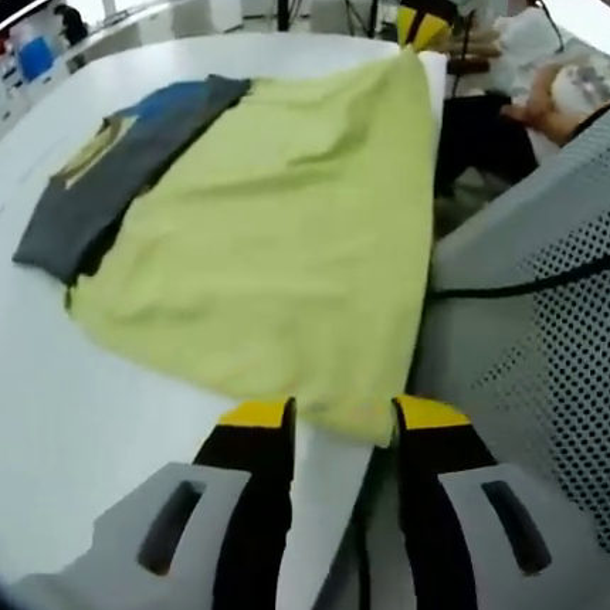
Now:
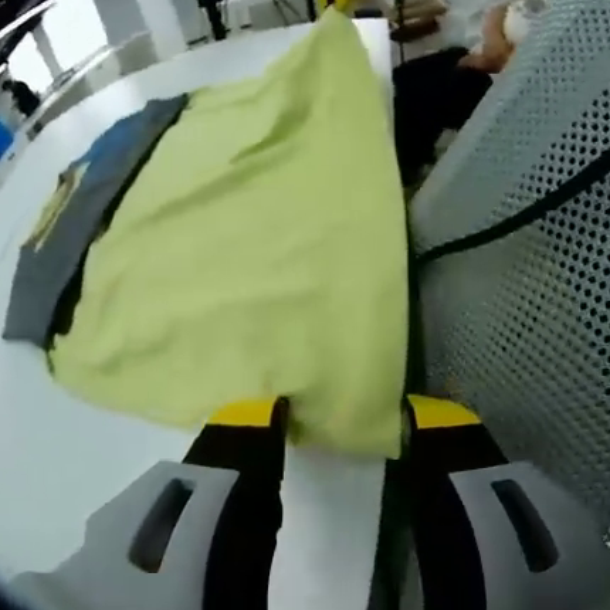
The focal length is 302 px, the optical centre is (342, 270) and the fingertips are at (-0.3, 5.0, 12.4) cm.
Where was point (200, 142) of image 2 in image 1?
[258, 133]
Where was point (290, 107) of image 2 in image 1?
[351, 127]
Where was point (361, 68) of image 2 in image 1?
[420, 110]
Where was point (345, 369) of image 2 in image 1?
[357, 370]
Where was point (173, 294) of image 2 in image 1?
[214, 270]
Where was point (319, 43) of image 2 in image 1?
[390, 75]
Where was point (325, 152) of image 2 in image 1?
[374, 180]
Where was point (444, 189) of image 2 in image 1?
[468, 244]
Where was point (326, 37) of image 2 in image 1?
[397, 72]
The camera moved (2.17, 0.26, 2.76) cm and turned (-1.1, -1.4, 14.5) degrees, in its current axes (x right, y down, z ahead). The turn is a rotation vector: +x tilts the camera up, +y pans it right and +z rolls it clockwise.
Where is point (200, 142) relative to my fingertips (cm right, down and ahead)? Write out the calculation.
In image 1: (258, 133)
Lens distortion: too large to triangulate
Depth by eye ≈ 22.7 cm
Right of the camera ≈ -12.4 cm
Down from the camera ≈ -11.3 cm
Offset = (right, down, depth) - fingertips = (-12.4, -11.3, 22.7) - (-0.3, 5.0, 12.4) = (-12.1, -16.3, 10.3) cm
Would the fingertips close on that exact spot? no
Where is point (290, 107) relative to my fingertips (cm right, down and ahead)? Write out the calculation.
In image 1: (351, 127)
Lens distortion: too large to triangulate
Depth by eye ≈ 21.8 cm
Right of the camera ≈ -4.2 cm
Down from the camera ≈ -13.4 cm
Offset = (right, down, depth) - fingertips = (-4.2, -13.4, 21.8) - (-0.3, 5.0, 12.4) = (-3.9, -18.4, 9.4) cm
Would the fingertips close on that exact spot? no
